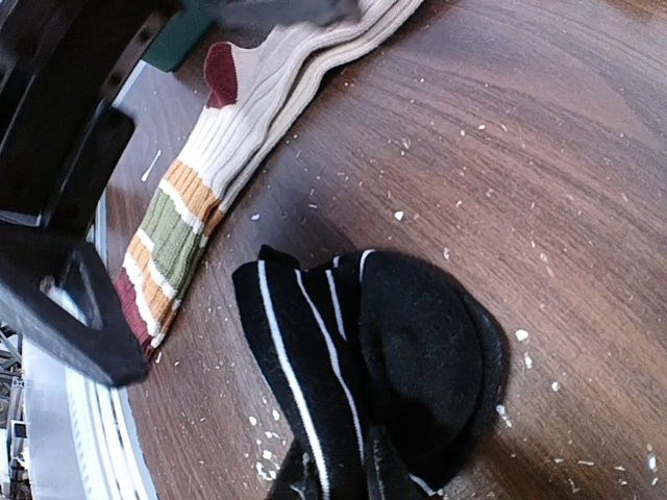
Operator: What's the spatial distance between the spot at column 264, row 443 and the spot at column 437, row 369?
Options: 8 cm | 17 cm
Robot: 8 cm
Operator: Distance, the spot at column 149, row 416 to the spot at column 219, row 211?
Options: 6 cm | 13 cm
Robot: 13 cm
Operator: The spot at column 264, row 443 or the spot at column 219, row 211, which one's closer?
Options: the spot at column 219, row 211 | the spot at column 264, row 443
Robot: the spot at column 264, row 443
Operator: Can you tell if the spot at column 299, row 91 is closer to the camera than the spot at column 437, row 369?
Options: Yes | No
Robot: No
